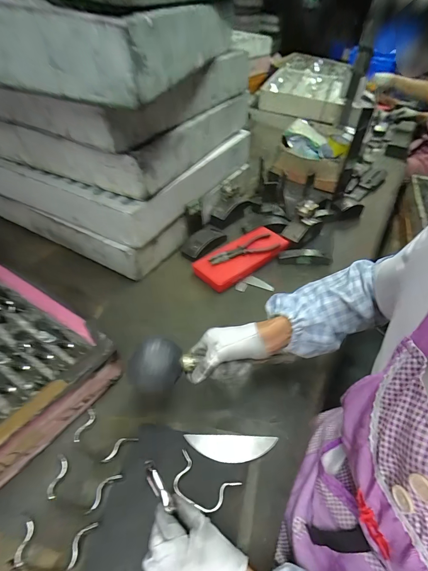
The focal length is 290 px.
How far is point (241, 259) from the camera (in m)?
0.715
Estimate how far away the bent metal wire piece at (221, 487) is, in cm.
40.3
